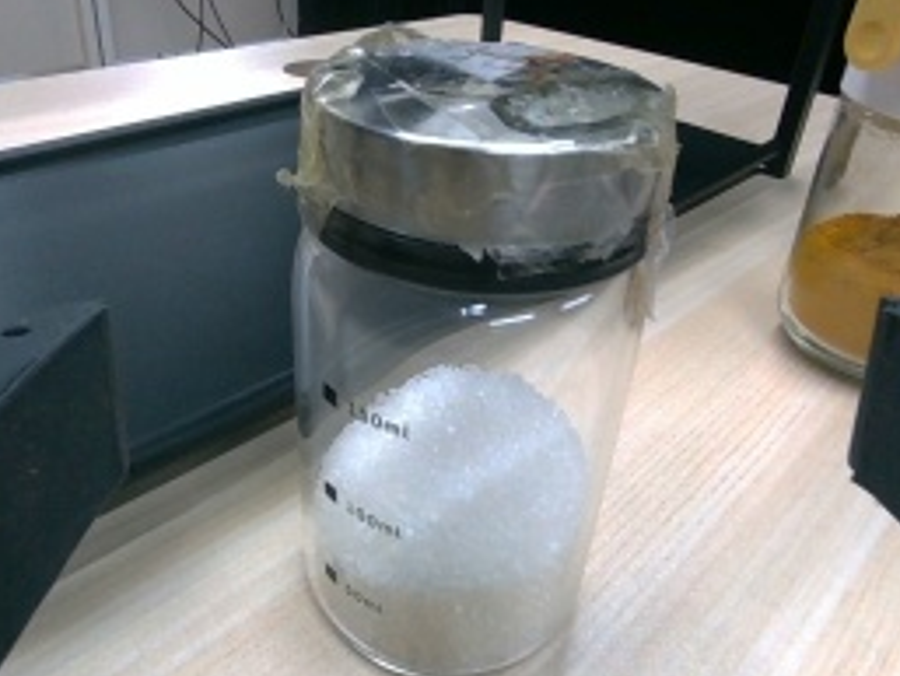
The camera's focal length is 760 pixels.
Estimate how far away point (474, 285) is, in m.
0.113
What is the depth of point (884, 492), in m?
0.088
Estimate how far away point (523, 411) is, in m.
0.124
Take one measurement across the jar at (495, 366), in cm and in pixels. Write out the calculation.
Real size ≈ 6.0 cm
Edges: (294, 326), (624, 392)
Apparent size = √((624 − 294)² + (392 − 326)²) = 337 px
